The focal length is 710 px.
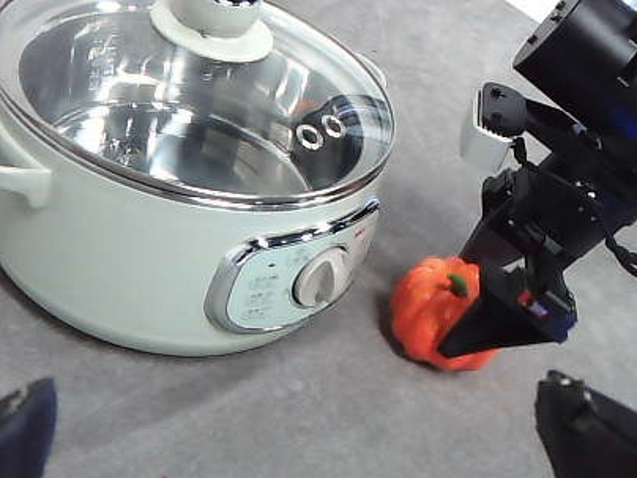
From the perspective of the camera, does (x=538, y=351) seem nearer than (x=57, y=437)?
No

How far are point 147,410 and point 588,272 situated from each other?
0.415 meters

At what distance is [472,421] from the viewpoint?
0.472 meters

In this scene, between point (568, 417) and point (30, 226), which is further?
point (30, 226)

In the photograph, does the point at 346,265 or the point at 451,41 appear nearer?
the point at 346,265

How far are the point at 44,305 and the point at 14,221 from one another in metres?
0.052

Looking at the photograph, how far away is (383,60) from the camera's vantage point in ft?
2.749

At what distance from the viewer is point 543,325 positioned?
1.378 ft

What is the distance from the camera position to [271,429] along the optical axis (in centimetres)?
42.1

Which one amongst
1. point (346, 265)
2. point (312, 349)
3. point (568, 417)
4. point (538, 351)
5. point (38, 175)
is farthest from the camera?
point (538, 351)

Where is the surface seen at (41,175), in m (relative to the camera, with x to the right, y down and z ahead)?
(-0.135, -0.031, 0.348)

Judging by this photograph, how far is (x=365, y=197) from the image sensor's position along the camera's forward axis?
0.405 m

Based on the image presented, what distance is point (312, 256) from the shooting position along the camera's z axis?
38.6 centimetres

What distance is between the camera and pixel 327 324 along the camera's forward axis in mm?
500

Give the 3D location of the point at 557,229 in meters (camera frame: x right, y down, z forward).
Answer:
(0.141, -0.005, 0.426)

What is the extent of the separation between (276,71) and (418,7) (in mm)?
554

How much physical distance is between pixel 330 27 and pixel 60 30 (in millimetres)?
478

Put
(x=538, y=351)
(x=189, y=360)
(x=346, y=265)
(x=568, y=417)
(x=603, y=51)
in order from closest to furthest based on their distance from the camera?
(x=568, y=417)
(x=603, y=51)
(x=346, y=265)
(x=189, y=360)
(x=538, y=351)

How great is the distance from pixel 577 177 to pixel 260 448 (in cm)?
23.9

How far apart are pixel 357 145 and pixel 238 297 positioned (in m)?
0.136

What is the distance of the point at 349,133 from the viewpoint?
18.76 inches

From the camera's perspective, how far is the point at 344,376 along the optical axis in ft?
1.538

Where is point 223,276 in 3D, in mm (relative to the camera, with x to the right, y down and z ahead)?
(-50, 20, 369)
